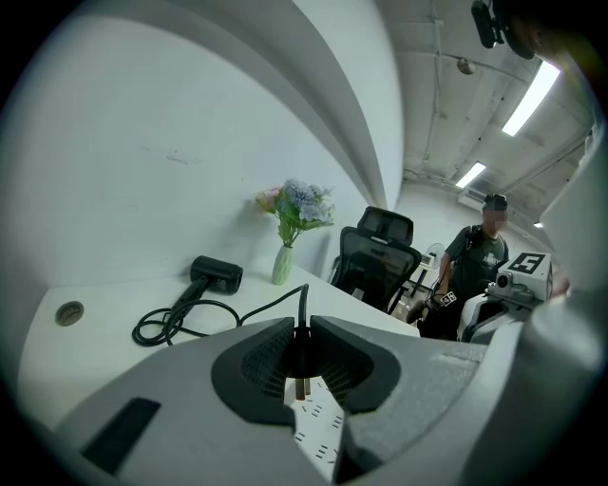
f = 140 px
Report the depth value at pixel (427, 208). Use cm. 355.5
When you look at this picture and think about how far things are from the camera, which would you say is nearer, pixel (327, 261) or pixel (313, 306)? pixel (313, 306)
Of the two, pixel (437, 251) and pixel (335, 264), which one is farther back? pixel (437, 251)
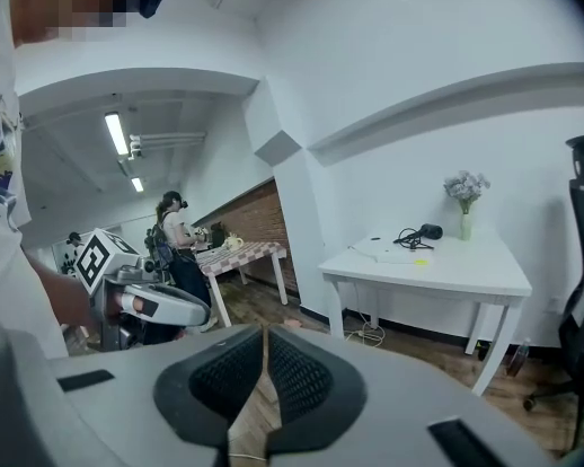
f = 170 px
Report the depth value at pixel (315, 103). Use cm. 111.2
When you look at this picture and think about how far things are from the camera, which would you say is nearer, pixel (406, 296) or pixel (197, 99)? pixel (406, 296)
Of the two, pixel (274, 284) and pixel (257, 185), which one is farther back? pixel (274, 284)
